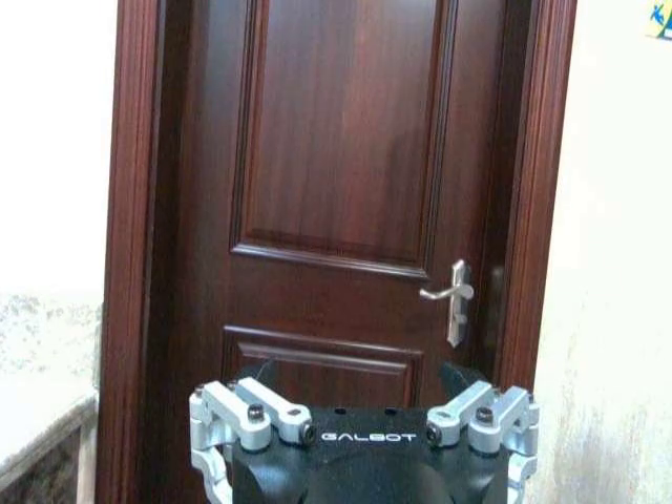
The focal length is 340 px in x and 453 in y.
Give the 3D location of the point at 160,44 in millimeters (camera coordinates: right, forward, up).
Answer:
(-327, 625, 290)

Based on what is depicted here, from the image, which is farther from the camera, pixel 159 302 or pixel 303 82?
pixel 303 82

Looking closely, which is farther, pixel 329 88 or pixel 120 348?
pixel 329 88

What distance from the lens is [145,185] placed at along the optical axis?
2.046ft

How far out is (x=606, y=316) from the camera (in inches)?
26.91

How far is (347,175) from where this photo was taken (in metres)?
0.746

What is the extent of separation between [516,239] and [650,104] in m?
0.338

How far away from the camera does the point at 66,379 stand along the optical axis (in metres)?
0.627

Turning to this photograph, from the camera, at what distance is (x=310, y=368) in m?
0.756

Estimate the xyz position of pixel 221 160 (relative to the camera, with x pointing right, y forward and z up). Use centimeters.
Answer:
(-25.2, 73.0, 15.3)

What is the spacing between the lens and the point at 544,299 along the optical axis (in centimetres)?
67.7

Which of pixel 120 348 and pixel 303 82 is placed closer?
pixel 120 348

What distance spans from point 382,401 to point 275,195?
413 millimetres

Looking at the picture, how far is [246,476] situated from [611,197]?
81.2 cm

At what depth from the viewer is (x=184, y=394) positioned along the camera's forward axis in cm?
74.2

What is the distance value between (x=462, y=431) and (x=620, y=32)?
2.703 feet

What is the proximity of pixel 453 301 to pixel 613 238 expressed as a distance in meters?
0.323

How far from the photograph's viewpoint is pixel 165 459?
0.742 metres

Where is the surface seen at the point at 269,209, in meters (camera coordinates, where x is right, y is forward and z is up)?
(-0.151, 0.741, 0.075)

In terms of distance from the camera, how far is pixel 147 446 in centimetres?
68.1

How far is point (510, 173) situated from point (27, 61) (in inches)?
36.28
